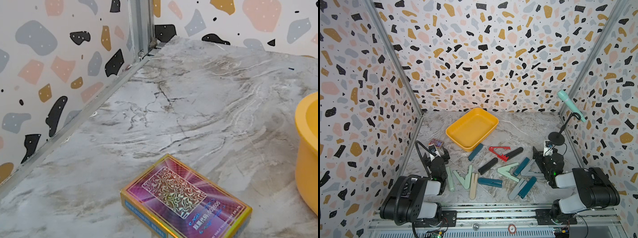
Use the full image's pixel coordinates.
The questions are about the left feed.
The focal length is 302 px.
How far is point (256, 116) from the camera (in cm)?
35.1
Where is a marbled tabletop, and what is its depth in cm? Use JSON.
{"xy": [151, 101], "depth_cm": 39.2}
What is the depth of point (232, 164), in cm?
29.4
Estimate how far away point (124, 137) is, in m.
0.34
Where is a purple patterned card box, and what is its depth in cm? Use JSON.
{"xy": [185, 212], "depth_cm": 23.1}
